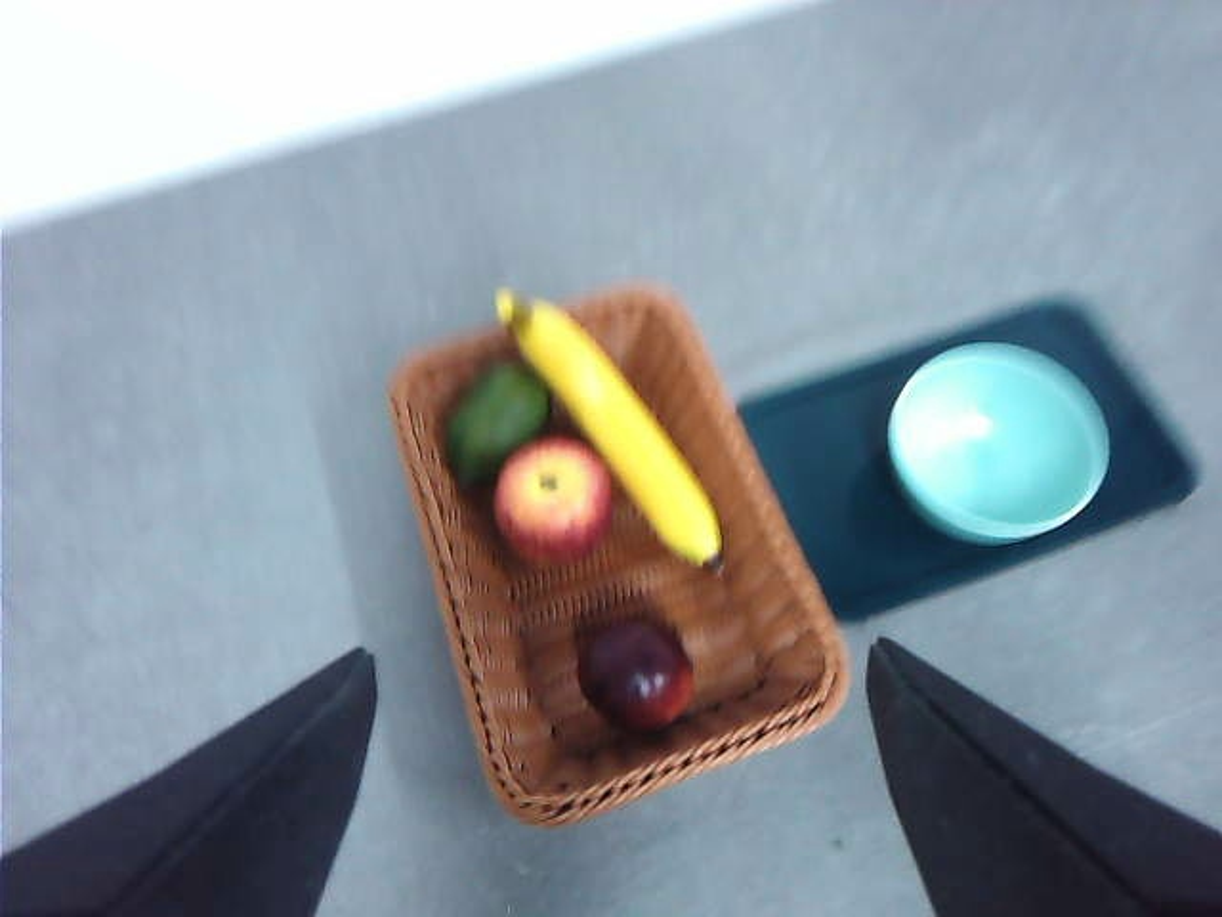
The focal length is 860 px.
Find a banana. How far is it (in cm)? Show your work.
Position in the image: (579, 371)
Opposite edges: (525, 301), (718, 559)
Size in the image = sqrt((718 - 525)**2 + (559 - 301)**2) = 322 px
Actual size ~ 19.1 cm
Distance = focal length * actual size / size in the image = 860 * 19.1 / 322 = 51.0 cm
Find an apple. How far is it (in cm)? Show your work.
Position in the image: (554, 486)
Opposite edges: (553, 436), (553, 560)
Size in the image = 560 - 436 = 124 px
Actual size ~ 7.2 cm
Distance = focal length * actual size / size in the image = 860 * 7.2 / 124 = 49.9 cm
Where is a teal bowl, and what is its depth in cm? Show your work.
Position in the image: (995, 430)
Opposite edges: (951, 350), (1042, 531)
Size in the image = sqrt((1042 - 951)**2 + (531 - 350)**2) = 203 px
Actual size ~ 12.5 cm
Distance = focal length * actual size / size in the image = 860 * 12.5 / 203 = 53.0 cm
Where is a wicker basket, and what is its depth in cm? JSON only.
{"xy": [757, 629], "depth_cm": 50.5}
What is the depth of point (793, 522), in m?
0.56
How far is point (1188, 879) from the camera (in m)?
0.07
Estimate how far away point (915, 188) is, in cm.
68.0
